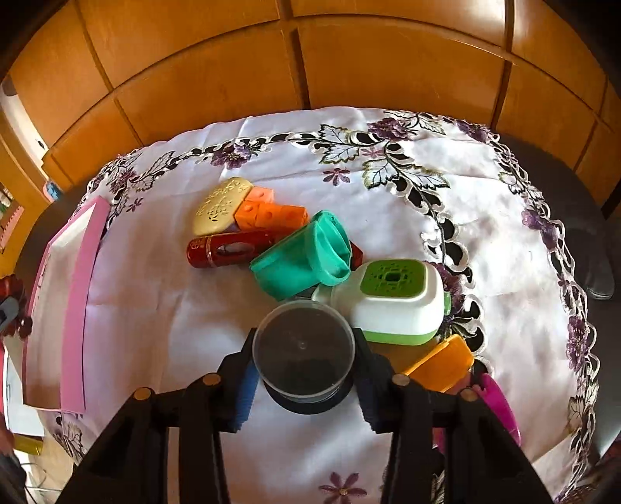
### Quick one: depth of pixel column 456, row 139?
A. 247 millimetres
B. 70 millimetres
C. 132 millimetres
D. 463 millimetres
A

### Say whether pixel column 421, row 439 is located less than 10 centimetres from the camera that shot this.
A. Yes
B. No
A

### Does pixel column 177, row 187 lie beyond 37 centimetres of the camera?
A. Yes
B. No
B

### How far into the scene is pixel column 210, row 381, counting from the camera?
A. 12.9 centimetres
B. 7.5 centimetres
B

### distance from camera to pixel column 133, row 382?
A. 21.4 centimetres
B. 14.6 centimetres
B

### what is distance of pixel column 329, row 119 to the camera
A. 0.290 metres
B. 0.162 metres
A

